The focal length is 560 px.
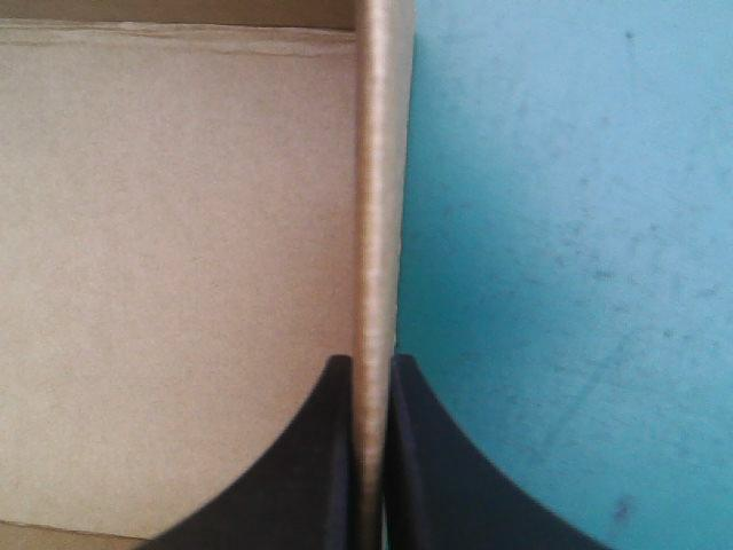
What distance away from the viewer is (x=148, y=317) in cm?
19.2

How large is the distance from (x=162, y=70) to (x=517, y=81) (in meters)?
0.110

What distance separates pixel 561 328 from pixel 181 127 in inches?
5.35

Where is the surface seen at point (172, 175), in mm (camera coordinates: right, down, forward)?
(-62, -23, 183)

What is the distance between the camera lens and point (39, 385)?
0.202 metres

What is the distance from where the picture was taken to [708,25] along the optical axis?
162 mm

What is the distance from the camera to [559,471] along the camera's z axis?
18.6 cm

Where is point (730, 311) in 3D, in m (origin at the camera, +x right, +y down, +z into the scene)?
(0.109, 0.019, 0.171)

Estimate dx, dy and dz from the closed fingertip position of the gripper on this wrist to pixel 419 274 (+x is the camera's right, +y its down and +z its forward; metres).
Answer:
(0.017, -0.024, 0.063)

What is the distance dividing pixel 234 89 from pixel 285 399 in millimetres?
102

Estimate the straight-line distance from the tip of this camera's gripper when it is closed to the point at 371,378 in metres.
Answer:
0.032

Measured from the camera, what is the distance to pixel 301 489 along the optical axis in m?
0.072

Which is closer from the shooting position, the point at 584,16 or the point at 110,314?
the point at 584,16

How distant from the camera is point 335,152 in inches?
6.92

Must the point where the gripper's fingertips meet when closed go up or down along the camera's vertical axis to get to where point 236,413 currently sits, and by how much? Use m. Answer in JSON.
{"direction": "down", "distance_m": 0.024}

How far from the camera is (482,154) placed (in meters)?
0.177

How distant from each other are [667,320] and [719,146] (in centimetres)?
5.3

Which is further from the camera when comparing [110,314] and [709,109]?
[110,314]

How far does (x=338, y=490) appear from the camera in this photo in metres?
0.072

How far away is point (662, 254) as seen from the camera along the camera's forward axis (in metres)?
0.172

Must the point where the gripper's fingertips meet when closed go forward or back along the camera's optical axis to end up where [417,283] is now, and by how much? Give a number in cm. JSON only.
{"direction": "forward", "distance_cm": 6.4}

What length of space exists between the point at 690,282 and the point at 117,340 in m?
0.185

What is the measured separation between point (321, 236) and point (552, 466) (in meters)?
0.106

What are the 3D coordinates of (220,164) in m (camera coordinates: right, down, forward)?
(-0.046, -0.027, 0.180)
